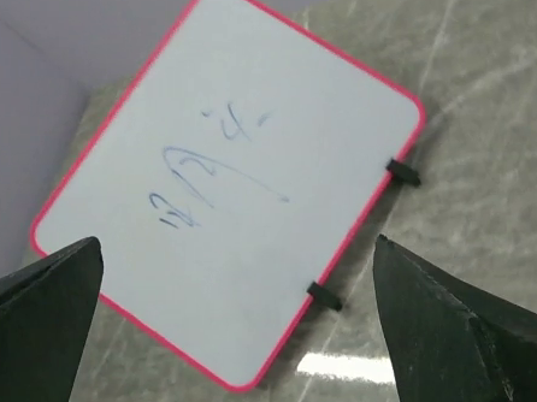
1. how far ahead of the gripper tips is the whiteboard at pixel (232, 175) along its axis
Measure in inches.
I'd say 9.5 inches.
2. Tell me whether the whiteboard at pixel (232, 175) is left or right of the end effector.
From what I can see, left.
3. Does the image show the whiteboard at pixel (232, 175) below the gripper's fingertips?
No.
